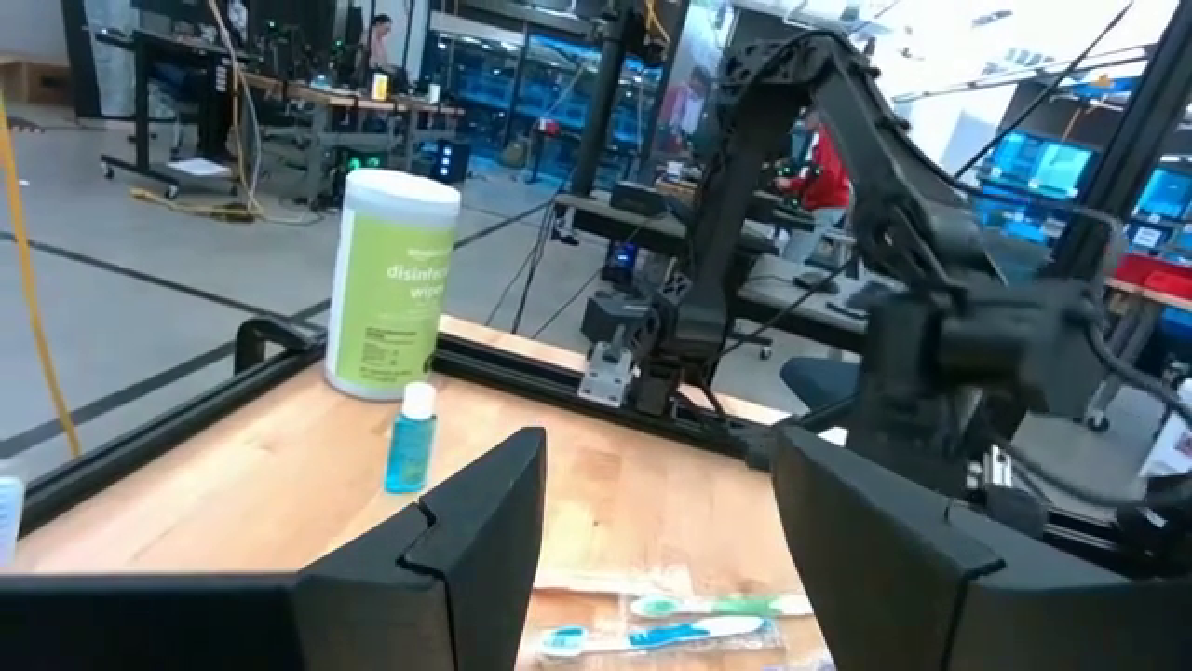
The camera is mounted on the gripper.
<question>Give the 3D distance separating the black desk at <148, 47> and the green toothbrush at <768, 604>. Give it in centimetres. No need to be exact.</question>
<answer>Just about 474 cm.</answer>
